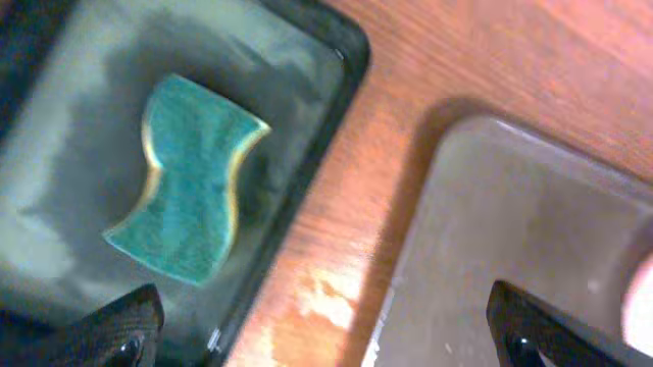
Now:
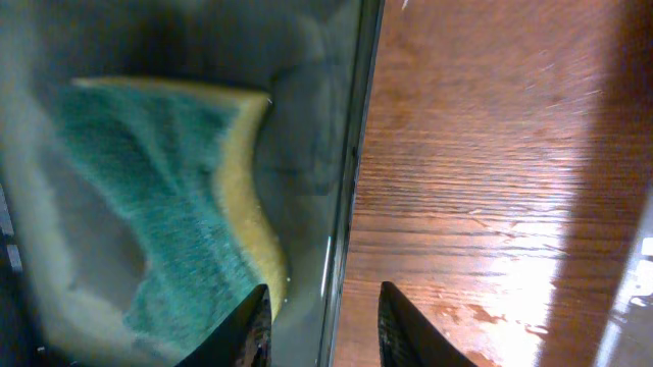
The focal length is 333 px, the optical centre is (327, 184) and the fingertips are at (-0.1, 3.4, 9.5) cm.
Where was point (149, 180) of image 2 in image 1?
[192, 144]
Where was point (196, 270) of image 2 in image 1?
[191, 209]
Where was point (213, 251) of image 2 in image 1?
[207, 201]
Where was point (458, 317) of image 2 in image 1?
[314, 288]
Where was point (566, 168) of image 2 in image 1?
[384, 210]
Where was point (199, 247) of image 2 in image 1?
[200, 195]
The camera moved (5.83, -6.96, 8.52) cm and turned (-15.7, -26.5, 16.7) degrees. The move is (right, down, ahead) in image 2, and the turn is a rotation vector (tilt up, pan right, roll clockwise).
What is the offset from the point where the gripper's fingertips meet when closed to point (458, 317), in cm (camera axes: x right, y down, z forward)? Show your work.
In image 1: (314, 288)
Lens distortion: small
Corrected for the turn = (314, 288) rotated by (15.7, 26.5, -16.7) degrees = (493, 175)
Shift in y = 175 - 317 = -142 px
Pixels from centre = 175 - 184 = -9 px
Depth = (focal length * move down - pixels from centre * move ahead) / shift = (333 * (-6.96) - (-9) * 8.52) / (-142) = (-2317.68 - (-76.68)) / (-142) = -2241 / (-142) = 15.8 cm
Right of the camera = (x - centre x) * depth / focal length = (458 - 327) * 15.8 / 333 = 6.2 cm
Down from the camera = (y - centre y) * depth / focal length = (317 - 184) * 15.8 / 333 = 6.3 cm
Offset = (right, down, depth) - fingertips = (6.2, 6.3, 15.8) - (-0.1, 3.4, 9.5) = (6.3, 2.9, 6.3) cm
Would closing now pinch that exact spot? no
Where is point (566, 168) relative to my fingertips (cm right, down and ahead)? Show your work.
In image 1: (384, 210)
Lens distortion: small
Corrected for the turn = (384, 210) rotated by (15.7, 26.5, -16.7) degrees = (565, 64)
Shift in y = 64 - 168 = -104 px
Pixels from centre = 64 - 184 = -120 px
Depth = (focal length * move down - pixels from centre * move ahead) / shift = (333 * (-6.96) - (-120) * 8.52) / (-104) = (-2317.68 - (-1022.4)) / (-104) = -1295.28 / (-104) = 12.5 cm
Right of the camera = (x - centre x) * depth / focal length = (566 - 327) * 12.5 / 333 = 9.0 cm
Down from the camera = (y - centre y) * depth / focal length = (168 - 184) * 12.5 / 333 = -0.6 cm
Offset = (right, down, depth) - fingertips = (9.0, -0.6, 12.5) - (-0.1, 3.4, 9.5) = (9.1, -4.0, 3.0) cm
Would closing now pinch that exact spot? no
